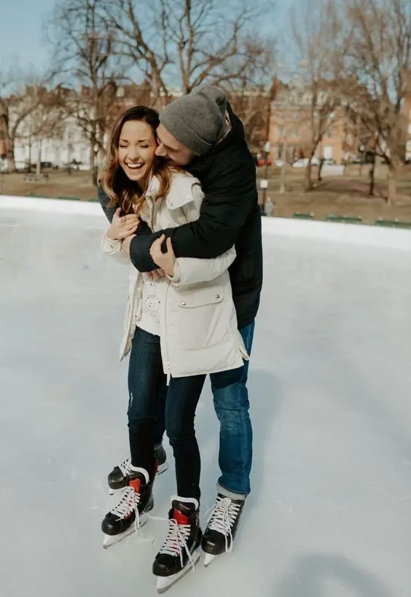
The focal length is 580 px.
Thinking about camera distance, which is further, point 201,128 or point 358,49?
point 358,49

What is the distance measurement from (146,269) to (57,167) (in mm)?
32499

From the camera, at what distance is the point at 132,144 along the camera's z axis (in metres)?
1.34

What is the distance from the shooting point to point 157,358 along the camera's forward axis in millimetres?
1424

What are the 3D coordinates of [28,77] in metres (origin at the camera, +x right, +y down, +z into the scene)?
(-8.21, -10.26, 26.83)

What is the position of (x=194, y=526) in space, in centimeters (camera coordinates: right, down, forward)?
(-3, 58, 146)

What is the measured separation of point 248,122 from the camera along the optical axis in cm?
2006

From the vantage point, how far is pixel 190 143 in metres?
1.20

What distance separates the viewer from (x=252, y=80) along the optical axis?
18.0 metres

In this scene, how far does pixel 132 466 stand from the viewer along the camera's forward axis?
156 centimetres

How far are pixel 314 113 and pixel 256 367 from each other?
18381 mm

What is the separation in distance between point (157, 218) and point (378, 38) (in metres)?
15.7

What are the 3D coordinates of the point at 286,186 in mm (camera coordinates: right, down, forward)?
(2954, -4117, 21188)

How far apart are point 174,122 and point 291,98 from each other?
20.3 metres

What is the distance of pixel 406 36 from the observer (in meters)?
14.6

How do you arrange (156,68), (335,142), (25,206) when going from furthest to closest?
(335,142) → (156,68) → (25,206)

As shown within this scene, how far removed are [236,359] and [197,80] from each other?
56.9 feet

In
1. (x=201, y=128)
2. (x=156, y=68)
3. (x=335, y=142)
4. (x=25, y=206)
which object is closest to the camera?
(x=201, y=128)

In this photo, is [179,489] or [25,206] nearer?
[179,489]

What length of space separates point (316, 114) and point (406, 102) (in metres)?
4.78

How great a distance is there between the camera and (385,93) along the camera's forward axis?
50.0ft

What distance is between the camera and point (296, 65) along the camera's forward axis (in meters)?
17.8

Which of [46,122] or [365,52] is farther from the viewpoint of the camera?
[46,122]
